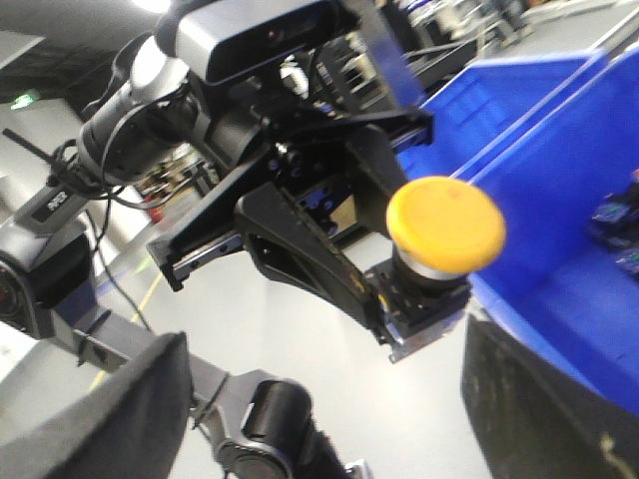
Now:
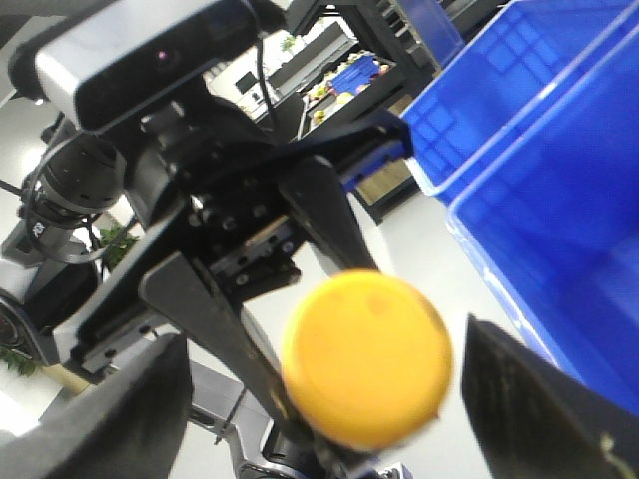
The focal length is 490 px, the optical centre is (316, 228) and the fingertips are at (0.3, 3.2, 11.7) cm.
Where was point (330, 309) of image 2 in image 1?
[421, 193]
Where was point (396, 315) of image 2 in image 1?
[466, 199]
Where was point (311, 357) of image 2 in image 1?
[413, 219]
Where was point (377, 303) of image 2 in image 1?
[453, 192]
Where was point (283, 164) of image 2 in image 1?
[341, 131]
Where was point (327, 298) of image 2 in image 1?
[418, 188]
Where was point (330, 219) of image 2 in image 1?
[385, 169]
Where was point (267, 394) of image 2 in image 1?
[348, 276]
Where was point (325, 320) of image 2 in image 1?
[419, 199]
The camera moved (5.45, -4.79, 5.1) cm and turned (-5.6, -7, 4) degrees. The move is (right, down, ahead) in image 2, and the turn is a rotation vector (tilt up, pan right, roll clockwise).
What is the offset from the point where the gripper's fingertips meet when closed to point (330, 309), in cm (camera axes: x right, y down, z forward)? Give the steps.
Same point in image 1: (421, 193)
Lens distortion: small
Corrected for the turn = (421, 193) rotated by (5.6, 7, -4) degrees = (483, 132)
Shift in y = 132 - 309 = -177 px
Pixels from centre = 132 - 228 = -96 px
Depth = (focal length × move down - pixels from centre × move ahead) / shift = (490 × (-4.79) - (-96) × 5.1) / (-177) = (-2347.1 - (-489.6)) / (-177) = -1857.5 / (-177) = 10.5 cm
Right of the camera = (x - centre x) × depth / focal length = (330 - 316) × 10.5 / 490 = 0.3 cm
Down from the camera = (y - centre y) × depth / focal length = (309 - 228) × 10.5 / 490 = 1.7 cm
From the fingertips = (right, down, depth) - fingertips = (0.3, 1.7, 10.5) - (0.3, 3.2, 11.7) = (0.0, -1.5, -1.2) cm
Would the fingertips close on that exact spot? maybe
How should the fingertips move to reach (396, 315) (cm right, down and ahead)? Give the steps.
Same point in image 1: (466, 199)
Lens distortion: small
Corrected for the turn = (466, 199) rotated by (5.6, 7, -4) degrees = (532, 135)
Shift in y = 135 - 315 = -180 px
Pixels from centre = 135 - 228 = -93 px
Depth = (focal length × move down - pixels from centre × move ahead) / shift = (490 × (-4.79) - (-93) × 5.1) / (-180) = (-2347.1 - (-474.3)) / (-180) = -1872.8 / (-180) = 10.4 cm
Right of the camera = (x - centre x) × depth / focal length = (396 - 316) × 10.4 / 490 = 1.7 cm
Down from the camera = (y - centre y) × depth / focal length = (315 - 228) × 10.4 / 490 = 1.8 cm
From the fingertips = (right, down, depth) - fingertips = (1.7, 1.8, 10.4) - (0.3, 3.2, 11.7) = (1.4, -1.4, -1.3) cm
Would the fingertips close on that exact spot? maybe
